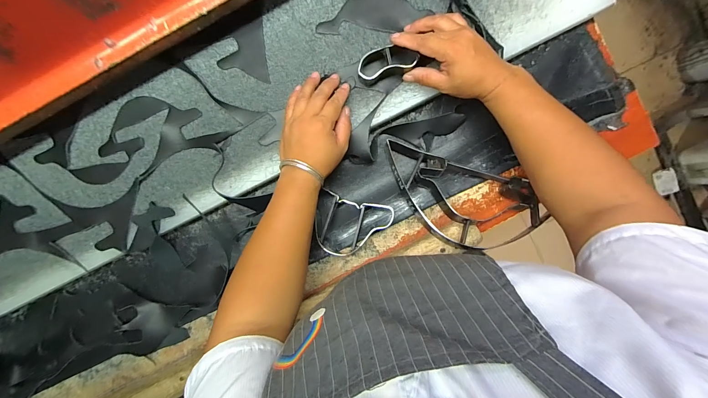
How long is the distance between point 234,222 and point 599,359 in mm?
448

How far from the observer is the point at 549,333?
202 mm

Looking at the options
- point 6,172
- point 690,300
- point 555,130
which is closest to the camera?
point 690,300

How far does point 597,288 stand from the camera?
21.9cm

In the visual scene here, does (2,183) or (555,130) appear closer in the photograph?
(555,130)

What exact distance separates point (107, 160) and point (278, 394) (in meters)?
0.42

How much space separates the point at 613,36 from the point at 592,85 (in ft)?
5.13

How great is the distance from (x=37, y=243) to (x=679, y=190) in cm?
221.0

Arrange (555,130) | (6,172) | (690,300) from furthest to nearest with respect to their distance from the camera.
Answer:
(6,172)
(555,130)
(690,300)

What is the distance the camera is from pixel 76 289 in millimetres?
473

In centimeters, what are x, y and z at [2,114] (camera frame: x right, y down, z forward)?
(-41.6, -10.0, 35.3)

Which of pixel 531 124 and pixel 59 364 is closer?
pixel 531 124

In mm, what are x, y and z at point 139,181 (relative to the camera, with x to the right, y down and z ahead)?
(-310, -25, 432)

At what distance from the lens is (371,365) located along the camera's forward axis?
0.660 feet

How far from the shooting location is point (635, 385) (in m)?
0.17

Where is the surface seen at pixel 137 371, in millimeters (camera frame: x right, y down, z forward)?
(-338, 270, 466)

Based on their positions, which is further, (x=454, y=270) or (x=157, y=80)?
(x=157, y=80)

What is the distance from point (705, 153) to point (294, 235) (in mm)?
1884

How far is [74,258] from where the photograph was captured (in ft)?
1.42

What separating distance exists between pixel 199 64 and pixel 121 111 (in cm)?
13.3

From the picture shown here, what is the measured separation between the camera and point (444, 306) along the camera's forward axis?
240 mm

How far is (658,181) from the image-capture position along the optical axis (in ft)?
4.73

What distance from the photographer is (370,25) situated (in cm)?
41.9
